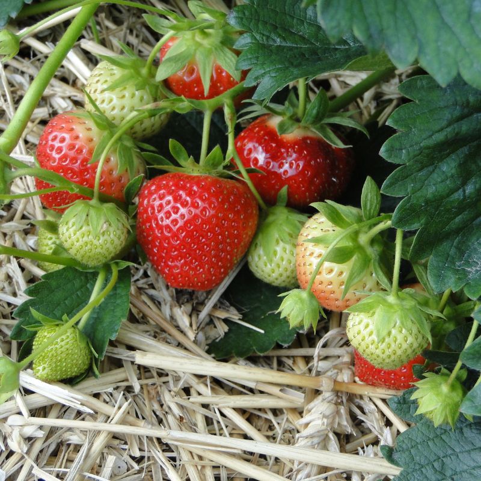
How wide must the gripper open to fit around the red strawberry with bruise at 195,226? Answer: Roughly 38 millimeters.
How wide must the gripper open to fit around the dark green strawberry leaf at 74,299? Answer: Roughly 34 millimeters.
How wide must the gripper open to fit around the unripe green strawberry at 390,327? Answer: Roughly 26 millimeters.
